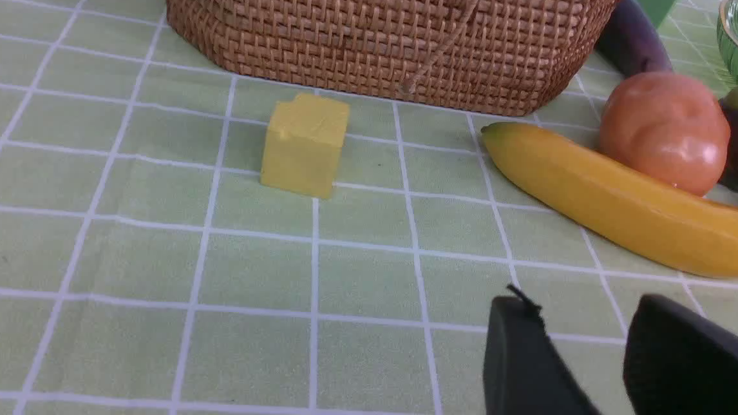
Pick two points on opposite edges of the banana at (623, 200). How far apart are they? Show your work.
True span ≈ 3.8 cm
Edges: (609, 240), (634, 171)
Span in pixels = √((634 − 609)² + (240 − 171)²) = 73 px
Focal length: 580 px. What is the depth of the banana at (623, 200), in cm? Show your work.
Distance from the camera = focal length × true span / span in pixels = 580 × 3.8 / 73 = 30.2 cm
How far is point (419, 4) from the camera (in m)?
0.293
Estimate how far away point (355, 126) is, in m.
0.336
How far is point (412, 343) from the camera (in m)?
0.243
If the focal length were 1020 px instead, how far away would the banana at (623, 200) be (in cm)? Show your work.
Distance from the camera = focal length × true span / span in pixels = 1020 × 3.8 / 73 = 53.1 cm
